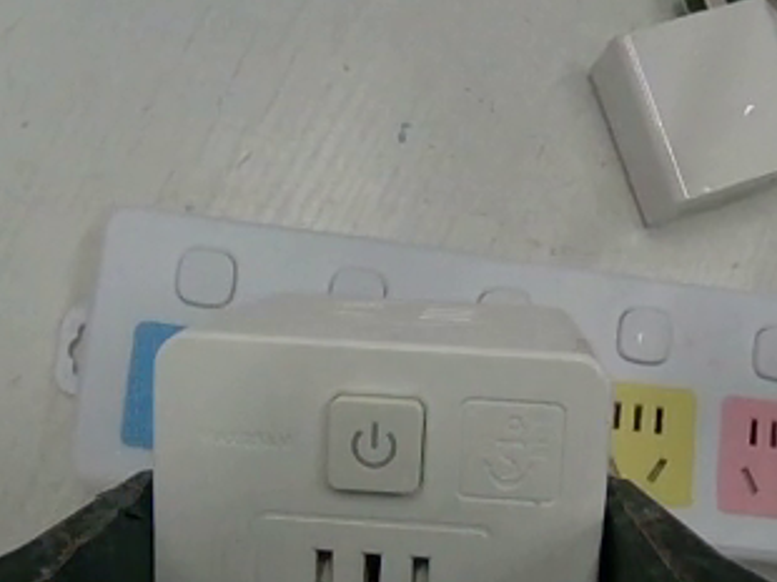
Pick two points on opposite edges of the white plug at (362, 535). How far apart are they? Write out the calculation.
Actual size ≈ 5.7 cm
Edge pixels: (157, 527), (598, 545)
Size in the image = √((598 − 157)² + (545 − 527)²) = 441 px
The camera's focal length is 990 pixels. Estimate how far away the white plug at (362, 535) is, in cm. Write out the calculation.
Distance from the camera = focal length × actual size ÷ size in the image = 990 × 5.7 ÷ 441 = 12.8 cm
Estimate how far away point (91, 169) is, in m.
0.300
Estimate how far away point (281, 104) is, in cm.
31.1
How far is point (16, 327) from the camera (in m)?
0.292
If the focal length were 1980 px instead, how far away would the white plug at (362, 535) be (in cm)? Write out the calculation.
Distance from the camera = focal length × actual size ÷ size in the image = 1980 × 5.7 ÷ 441 = 25.6 cm
